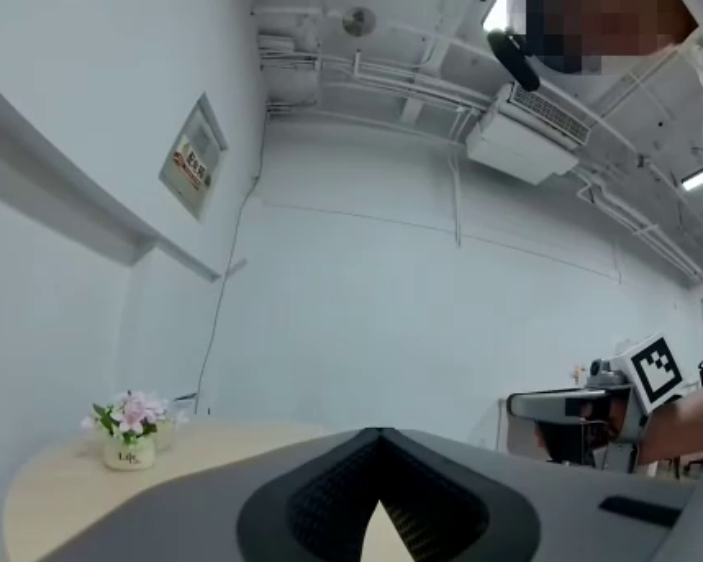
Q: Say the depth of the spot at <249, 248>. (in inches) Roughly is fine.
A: 72 inches
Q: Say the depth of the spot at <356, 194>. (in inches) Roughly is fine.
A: 81 inches
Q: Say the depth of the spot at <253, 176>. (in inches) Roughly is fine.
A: 78 inches
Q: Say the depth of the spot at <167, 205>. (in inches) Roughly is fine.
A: 39 inches
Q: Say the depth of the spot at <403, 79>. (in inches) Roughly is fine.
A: 68 inches
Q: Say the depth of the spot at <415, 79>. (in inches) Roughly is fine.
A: 67 inches
